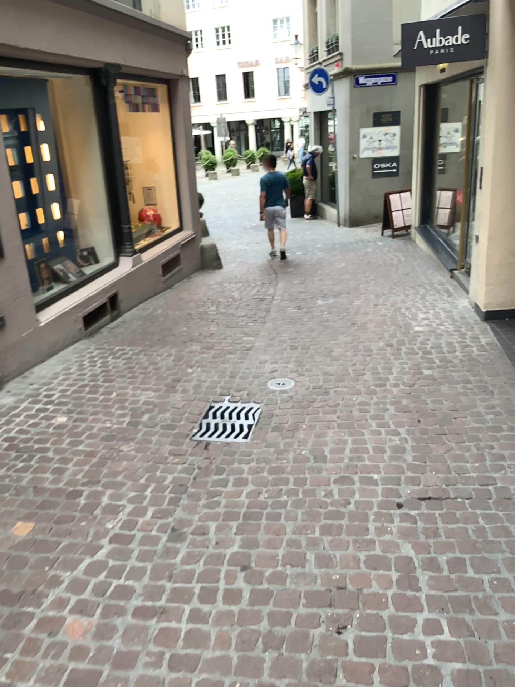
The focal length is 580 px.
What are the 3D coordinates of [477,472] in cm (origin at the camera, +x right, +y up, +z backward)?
(111, -69, -290)

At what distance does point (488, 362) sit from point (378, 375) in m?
0.86

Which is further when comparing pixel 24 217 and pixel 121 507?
pixel 24 217

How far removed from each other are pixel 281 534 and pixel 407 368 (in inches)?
86.8

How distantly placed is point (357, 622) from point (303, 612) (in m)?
0.20

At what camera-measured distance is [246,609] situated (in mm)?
2137

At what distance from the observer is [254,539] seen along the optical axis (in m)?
2.53

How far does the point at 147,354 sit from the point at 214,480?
217 centimetres

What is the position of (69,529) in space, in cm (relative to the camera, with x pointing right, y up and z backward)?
(-86, -89, -266)

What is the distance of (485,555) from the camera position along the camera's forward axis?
2.31 m

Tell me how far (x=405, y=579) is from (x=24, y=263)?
3.74 meters

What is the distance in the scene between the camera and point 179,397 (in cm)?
416

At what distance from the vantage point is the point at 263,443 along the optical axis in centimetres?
344

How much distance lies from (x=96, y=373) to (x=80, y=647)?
2.77 meters

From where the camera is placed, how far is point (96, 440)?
11.6 feet

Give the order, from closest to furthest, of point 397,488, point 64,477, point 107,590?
point 107,590 → point 397,488 → point 64,477

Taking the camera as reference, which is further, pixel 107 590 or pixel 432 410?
pixel 432 410

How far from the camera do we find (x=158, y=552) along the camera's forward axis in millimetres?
2484

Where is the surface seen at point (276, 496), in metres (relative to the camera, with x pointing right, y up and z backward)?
(0.10, -0.79, -2.85)

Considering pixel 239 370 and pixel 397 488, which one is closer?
pixel 397 488

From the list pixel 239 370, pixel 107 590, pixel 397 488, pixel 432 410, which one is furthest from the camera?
pixel 239 370

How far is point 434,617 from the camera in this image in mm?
2027

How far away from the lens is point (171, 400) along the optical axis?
4.12m
